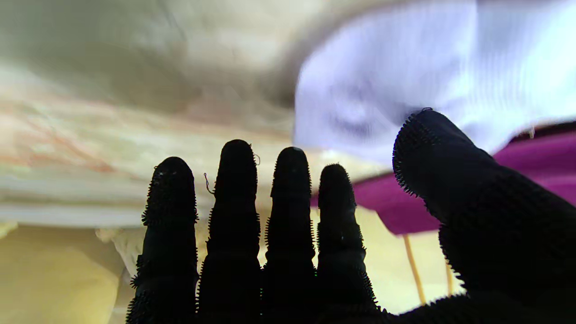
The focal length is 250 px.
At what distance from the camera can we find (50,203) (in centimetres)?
43.4

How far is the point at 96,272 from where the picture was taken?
0.411 metres

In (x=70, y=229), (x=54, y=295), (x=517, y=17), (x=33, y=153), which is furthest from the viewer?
(x=70, y=229)

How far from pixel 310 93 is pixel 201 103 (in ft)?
0.178

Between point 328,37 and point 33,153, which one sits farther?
point 33,153

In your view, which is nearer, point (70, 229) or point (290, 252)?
point (290, 252)

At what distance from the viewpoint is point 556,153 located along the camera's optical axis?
13.5 centimetres

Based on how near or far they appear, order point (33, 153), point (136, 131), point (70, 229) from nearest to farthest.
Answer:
point (136, 131), point (33, 153), point (70, 229)

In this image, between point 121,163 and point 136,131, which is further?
point 121,163

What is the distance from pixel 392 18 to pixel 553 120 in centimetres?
11.1

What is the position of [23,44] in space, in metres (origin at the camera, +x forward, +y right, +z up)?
(0.081, -0.089, 0.039)

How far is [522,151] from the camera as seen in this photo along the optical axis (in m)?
0.141

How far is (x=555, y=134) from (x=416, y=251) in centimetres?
46.6

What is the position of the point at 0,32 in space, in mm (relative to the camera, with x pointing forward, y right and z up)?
(76, -91, 41)

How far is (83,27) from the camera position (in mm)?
74

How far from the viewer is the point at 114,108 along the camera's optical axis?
0.121 m

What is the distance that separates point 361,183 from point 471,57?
0.562 ft

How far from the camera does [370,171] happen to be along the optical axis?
211 millimetres

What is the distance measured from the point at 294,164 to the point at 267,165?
0.108 m

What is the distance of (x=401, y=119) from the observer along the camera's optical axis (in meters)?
0.098

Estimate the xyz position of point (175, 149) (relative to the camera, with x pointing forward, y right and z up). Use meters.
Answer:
(0.175, -0.079, 0.009)

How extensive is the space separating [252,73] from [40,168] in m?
0.269

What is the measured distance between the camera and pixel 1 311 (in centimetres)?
35.4
